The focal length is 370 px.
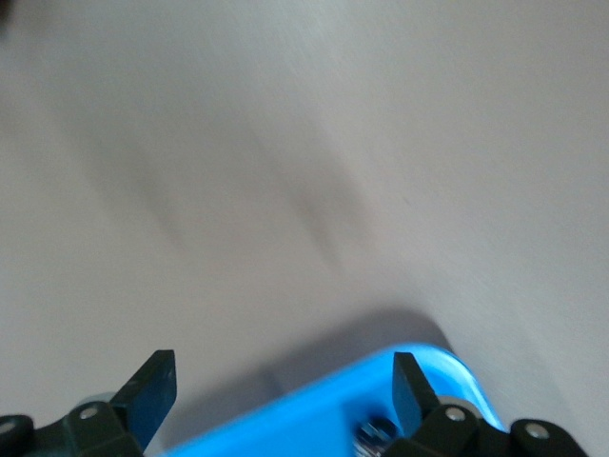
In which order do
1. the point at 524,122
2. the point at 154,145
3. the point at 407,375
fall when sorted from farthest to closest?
the point at 154,145
the point at 524,122
the point at 407,375

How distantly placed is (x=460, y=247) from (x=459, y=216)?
1.9 centimetres

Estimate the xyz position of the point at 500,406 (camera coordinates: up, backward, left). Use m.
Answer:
(-0.115, -0.241, -0.127)

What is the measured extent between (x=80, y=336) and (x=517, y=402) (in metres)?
0.307

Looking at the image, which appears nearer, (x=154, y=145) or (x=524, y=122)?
(x=524, y=122)

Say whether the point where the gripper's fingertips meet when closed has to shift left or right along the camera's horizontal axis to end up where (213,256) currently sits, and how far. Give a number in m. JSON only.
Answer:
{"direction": "left", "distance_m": 0.052}

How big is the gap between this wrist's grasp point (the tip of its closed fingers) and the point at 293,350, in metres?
0.089

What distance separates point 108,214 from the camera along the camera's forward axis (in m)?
0.249

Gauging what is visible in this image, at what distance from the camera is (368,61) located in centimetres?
21.5

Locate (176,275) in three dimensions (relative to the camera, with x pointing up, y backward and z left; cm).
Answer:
(-2.9, -25.1, 8.9)

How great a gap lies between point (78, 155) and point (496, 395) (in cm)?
31.9

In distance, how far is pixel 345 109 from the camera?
0.221 metres

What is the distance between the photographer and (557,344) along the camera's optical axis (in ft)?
0.756

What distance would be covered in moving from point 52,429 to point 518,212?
0.240 meters

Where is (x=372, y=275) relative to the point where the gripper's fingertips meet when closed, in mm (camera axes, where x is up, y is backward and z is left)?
(35, -72, -52)

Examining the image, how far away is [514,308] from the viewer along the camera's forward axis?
230 mm

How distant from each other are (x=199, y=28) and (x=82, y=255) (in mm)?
171

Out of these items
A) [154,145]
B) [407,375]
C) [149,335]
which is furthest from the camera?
[149,335]

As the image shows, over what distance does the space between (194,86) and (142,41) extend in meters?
0.043

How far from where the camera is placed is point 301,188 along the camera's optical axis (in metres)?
0.232

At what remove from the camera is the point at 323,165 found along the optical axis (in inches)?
8.98

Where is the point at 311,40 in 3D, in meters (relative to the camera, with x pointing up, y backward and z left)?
(0.113, -0.217, -0.002)

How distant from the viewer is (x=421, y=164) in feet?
0.727

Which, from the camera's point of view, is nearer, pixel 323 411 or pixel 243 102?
pixel 243 102

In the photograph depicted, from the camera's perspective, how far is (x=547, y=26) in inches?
7.95

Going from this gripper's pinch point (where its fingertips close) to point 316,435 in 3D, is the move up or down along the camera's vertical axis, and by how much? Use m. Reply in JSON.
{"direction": "down", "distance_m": 0.079}

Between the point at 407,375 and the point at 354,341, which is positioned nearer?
the point at 407,375
